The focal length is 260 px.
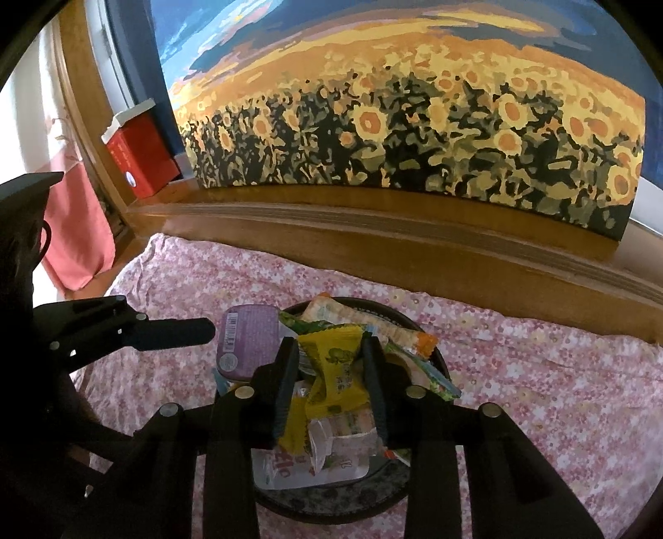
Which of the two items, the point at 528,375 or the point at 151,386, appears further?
the point at 151,386

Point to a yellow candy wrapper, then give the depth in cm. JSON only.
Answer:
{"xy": [338, 373], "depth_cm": 11.5}

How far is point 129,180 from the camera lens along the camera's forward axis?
444 mm

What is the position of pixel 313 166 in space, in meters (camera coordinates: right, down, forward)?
(-0.018, -0.102, 0.217)

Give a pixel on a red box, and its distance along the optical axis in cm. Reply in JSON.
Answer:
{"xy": [141, 157], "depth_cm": 39.3}

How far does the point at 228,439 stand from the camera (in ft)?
0.18

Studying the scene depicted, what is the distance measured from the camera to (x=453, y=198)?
0.564ft

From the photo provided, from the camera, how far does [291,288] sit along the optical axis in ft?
0.81

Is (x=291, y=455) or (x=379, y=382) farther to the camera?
(x=291, y=455)

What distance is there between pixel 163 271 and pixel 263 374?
36.3cm

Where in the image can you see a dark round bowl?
(435,361)

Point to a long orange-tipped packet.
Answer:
(385,328)

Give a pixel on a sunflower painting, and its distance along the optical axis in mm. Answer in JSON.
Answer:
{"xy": [414, 124], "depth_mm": 149}

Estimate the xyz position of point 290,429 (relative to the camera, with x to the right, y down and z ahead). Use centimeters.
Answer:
(-2.2, 8.0, 11.7)

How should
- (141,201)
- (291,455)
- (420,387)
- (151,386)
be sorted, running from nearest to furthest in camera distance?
(420,387) → (291,455) → (151,386) → (141,201)

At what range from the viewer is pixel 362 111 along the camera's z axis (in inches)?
6.33

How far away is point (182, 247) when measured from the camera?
34.4 centimetres

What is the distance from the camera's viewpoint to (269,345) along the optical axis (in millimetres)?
158

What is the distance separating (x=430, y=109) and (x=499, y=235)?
9.6cm

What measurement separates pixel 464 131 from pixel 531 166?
0.05 metres

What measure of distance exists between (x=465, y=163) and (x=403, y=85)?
2.76 inches

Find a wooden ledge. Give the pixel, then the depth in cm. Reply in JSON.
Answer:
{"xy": [373, 231], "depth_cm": 18.2}

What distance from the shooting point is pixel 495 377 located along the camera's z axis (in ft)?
0.47
